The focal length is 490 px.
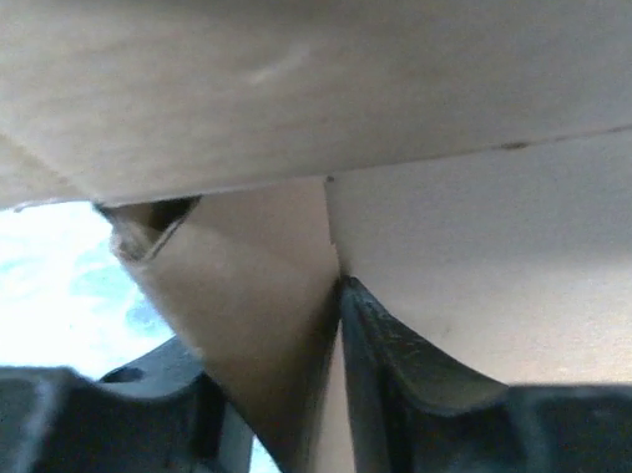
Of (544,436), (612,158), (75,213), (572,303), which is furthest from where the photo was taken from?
(75,213)

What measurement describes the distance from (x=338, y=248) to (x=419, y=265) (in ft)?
0.093

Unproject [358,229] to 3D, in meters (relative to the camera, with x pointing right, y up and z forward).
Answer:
(0.014, 0.002, 0.158)

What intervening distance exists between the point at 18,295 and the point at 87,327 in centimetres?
3.2

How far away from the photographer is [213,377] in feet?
0.270

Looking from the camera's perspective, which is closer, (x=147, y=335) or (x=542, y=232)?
(x=542, y=232)

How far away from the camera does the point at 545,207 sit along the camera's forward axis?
0.154 m

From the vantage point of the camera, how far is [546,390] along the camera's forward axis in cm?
3.4

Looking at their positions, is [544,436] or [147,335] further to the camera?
[147,335]

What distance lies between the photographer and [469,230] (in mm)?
159

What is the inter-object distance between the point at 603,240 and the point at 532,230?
0.079 feet

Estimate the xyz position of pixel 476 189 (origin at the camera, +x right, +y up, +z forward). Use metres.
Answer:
(0.050, 0.015, 0.152)

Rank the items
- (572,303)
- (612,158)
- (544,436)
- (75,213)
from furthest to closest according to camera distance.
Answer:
(75,213) → (572,303) → (612,158) → (544,436)

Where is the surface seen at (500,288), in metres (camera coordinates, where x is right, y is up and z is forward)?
(0.063, -0.018, 0.168)

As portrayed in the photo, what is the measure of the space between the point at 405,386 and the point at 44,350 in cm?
19.0

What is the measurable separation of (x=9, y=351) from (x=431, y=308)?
177 millimetres

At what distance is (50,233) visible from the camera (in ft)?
0.655

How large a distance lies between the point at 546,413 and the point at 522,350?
16.1cm

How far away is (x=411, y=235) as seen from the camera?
15.9 cm

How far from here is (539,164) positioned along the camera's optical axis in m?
0.149

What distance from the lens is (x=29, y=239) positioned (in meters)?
0.199

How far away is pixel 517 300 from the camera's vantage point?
0.559 ft

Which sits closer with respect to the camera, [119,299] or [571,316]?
[571,316]
